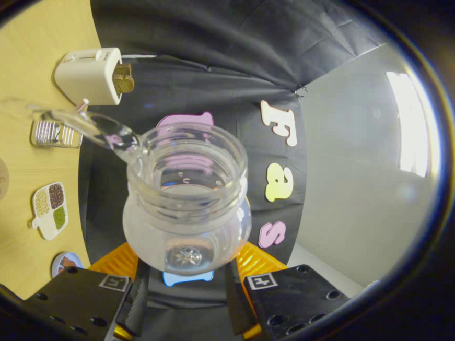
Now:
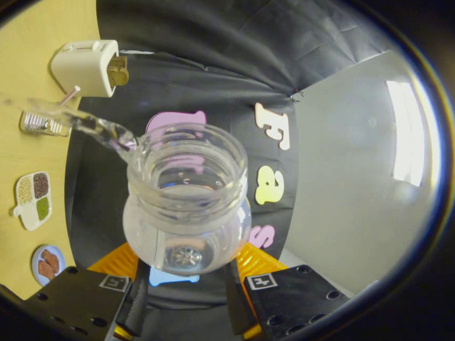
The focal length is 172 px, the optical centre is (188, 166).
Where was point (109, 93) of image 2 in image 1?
[116, 101]
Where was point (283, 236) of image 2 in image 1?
[294, 233]
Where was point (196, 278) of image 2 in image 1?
[210, 277]
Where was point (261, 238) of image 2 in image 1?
[273, 235]
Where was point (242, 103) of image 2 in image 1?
[248, 101]
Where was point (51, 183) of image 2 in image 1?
[66, 192]
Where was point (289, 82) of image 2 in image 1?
[292, 78]
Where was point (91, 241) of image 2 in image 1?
[105, 245]
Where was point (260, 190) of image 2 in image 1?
[270, 187]
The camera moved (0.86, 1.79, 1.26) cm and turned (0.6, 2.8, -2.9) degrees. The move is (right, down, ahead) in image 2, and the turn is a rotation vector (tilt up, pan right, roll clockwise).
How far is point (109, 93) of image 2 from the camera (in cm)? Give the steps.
Same point in image 1: (116, 101)
Lens distortion: too large to triangulate
Estimated depth ≈ 42.0 cm
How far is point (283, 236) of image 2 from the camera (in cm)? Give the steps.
Same point in image 1: (294, 233)
Lens distortion: too large to triangulate
Estimated depth ≈ 94.7 cm
